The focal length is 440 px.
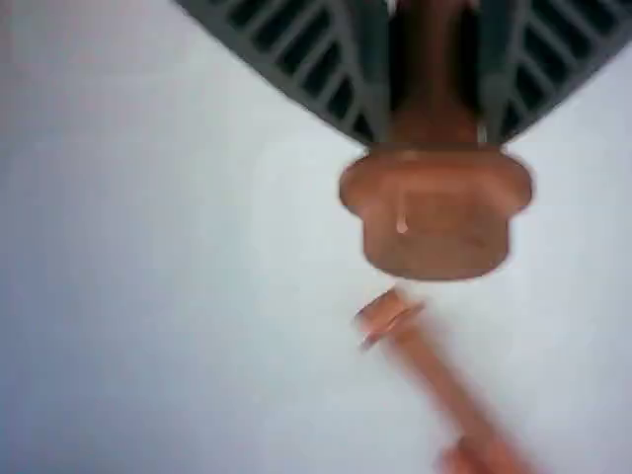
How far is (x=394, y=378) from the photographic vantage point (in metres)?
0.264

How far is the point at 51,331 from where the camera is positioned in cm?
26.8

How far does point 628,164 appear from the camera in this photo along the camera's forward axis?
9.87 inches

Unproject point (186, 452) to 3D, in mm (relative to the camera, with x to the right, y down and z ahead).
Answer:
(-78, 130, 269)

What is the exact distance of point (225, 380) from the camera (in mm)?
267

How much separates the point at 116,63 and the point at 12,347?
0.589 ft

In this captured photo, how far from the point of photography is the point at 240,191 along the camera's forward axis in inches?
10.21

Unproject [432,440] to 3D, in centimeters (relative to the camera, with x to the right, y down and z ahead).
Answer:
(6.9, 12.1, 26.5)

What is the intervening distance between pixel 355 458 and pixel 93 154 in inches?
9.33

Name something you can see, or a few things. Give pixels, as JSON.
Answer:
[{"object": "copper-coloured metal bolt", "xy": [434, 212]}]

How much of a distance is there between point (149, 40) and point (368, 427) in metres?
0.257

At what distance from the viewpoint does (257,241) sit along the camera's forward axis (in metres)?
0.262

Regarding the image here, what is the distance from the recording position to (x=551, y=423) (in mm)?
263

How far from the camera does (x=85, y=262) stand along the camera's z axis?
0.868ft
